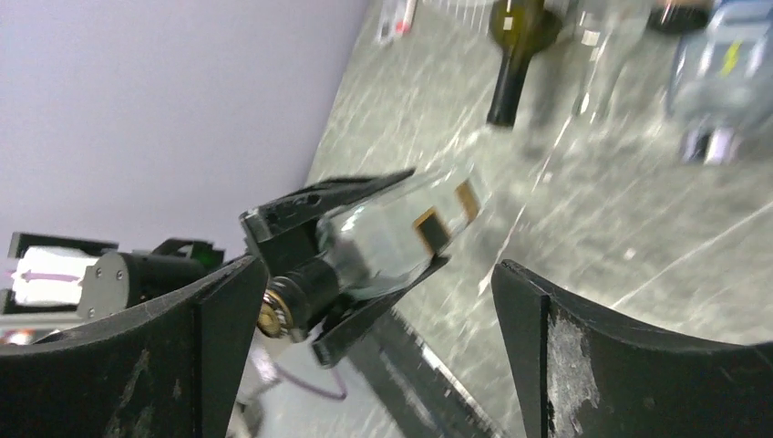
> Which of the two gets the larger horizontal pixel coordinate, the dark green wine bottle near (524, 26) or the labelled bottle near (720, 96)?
The labelled bottle
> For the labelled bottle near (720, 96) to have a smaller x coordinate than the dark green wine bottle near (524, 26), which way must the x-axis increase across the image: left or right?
Left
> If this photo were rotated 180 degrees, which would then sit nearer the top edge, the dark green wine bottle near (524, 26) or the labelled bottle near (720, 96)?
The labelled bottle
